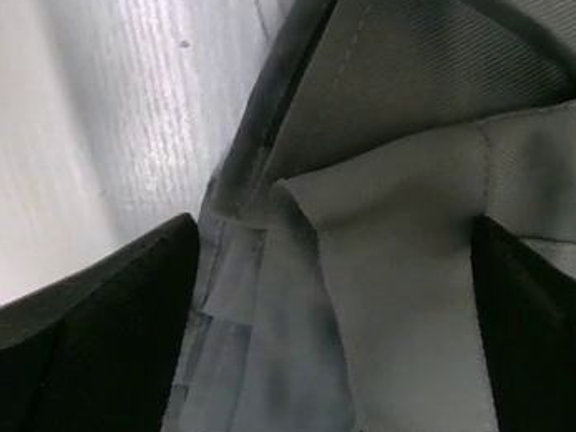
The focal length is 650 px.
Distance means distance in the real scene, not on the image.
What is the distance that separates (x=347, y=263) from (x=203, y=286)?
56mm

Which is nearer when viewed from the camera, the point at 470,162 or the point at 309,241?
the point at 470,162

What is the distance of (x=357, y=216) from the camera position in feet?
0.495

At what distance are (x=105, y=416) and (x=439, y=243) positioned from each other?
0.085m

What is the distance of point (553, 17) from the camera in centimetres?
12.3

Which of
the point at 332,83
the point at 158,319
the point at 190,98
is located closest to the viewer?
the point at 158,319

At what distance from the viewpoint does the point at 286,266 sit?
177 mm

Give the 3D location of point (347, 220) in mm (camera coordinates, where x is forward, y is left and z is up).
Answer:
(151, -14, -1)

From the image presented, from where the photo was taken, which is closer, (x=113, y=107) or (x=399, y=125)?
(x=399, y=125)

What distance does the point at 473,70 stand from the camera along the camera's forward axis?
0.139 meters

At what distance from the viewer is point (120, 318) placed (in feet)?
0.347

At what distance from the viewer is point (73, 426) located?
0.301ft

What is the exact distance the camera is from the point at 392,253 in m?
0.156

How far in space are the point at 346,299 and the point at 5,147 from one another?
102 millimetres

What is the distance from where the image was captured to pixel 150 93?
167mm

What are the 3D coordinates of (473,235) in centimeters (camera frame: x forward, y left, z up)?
(14.0, -4.0, -0.4)

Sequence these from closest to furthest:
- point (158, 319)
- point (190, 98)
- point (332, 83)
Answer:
point (158, 319)
point (332, 83)
point (190, 98)

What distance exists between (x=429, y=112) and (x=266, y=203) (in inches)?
1.83

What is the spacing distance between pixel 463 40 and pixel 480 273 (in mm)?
50

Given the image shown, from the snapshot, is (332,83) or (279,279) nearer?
(332,83)

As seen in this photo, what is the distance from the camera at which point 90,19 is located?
0.154 meters

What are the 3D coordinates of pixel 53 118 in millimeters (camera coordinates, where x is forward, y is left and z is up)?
(176, 61, 26)
